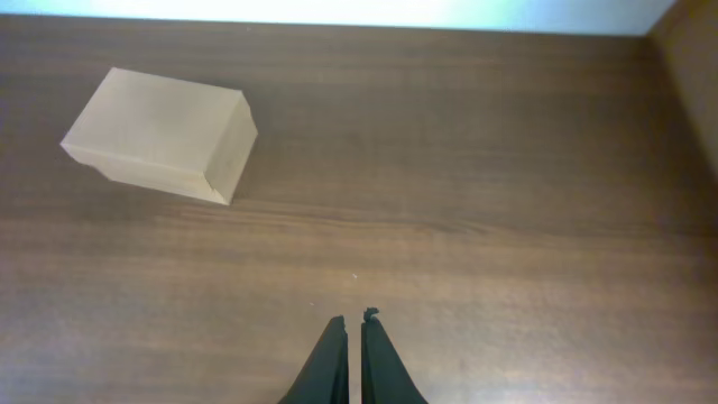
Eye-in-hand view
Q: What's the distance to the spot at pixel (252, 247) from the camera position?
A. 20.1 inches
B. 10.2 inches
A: A
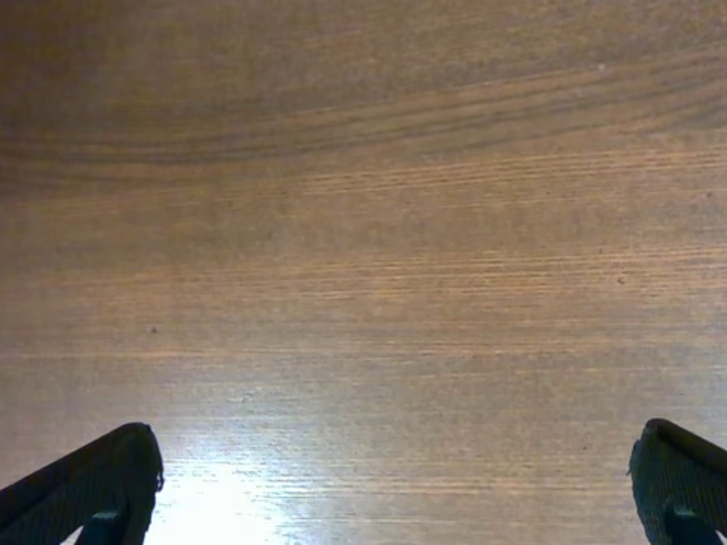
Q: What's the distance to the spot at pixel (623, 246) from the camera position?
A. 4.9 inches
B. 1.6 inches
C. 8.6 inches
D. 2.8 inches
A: C
